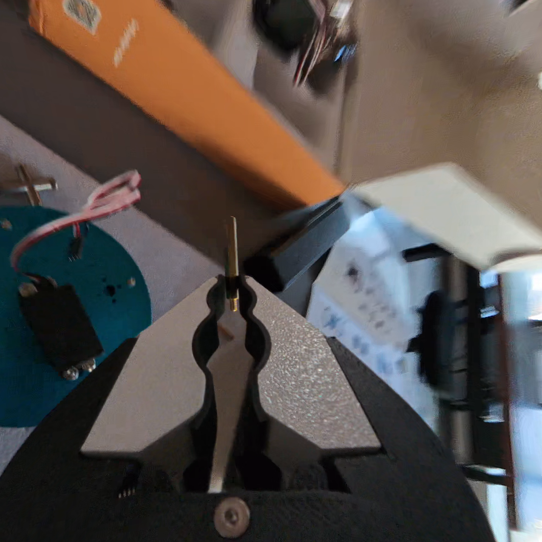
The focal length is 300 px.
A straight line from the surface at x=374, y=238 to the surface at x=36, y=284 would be fifty-three centimetres long.
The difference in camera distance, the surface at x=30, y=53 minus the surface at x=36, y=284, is seven centimetres.
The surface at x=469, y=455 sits one hundred four centimetres from the camera.
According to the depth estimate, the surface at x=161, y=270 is twenty-six centimetres from the camera.
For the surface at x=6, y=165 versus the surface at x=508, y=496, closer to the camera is the surface at x=6, y=165.
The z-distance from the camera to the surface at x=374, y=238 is fifty-eight centimetres.
